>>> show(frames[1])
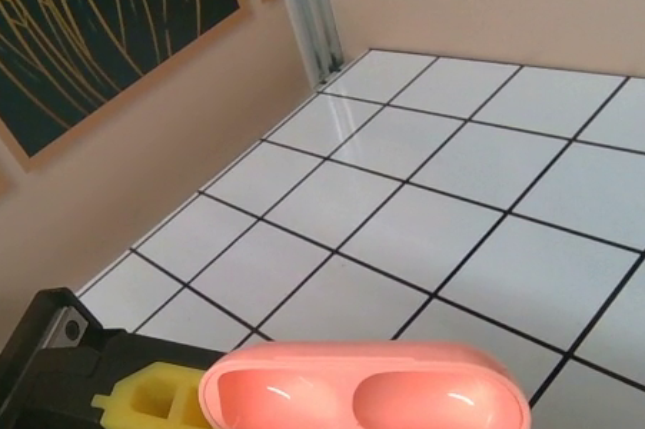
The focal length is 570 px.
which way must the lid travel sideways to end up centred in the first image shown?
left
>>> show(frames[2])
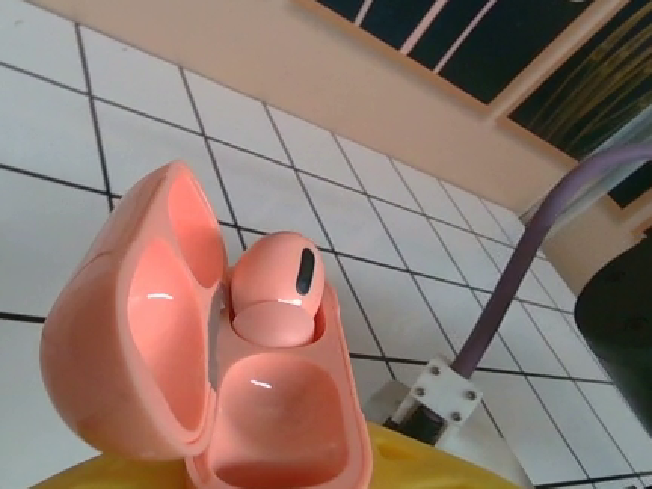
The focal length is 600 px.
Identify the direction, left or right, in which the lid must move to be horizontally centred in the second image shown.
right
